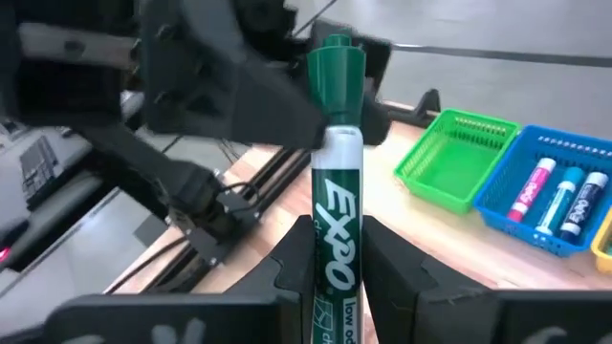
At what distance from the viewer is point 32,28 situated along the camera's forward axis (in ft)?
0.344

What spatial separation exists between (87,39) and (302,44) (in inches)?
3.72

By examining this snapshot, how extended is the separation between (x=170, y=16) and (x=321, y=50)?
0.196 ft

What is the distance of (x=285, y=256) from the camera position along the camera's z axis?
0.245 feet

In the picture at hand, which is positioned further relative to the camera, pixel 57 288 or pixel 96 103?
pixel 57 288

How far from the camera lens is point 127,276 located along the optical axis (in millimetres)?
600

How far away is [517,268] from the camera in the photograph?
0.367 metres

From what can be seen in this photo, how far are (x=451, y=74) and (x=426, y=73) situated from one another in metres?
0.165

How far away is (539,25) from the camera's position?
186.8cm

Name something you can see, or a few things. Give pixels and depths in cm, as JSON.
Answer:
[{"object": "upright green marker", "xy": [334, 191], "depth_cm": 9.1}]

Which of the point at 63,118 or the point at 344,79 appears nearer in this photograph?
the point at 344,79

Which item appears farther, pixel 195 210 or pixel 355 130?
pixel 195 210

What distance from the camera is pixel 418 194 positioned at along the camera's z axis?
0.468 meters

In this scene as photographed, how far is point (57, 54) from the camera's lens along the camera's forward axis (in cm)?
11.1

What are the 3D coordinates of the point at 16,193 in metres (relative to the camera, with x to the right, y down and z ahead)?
(-0.836, 0.056, 0.886)

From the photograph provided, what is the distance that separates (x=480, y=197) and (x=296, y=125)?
1.207 feet

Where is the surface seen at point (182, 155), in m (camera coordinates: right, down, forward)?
(-0.988, -0.147, 2.450)

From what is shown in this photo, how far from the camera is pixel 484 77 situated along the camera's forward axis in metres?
1.777
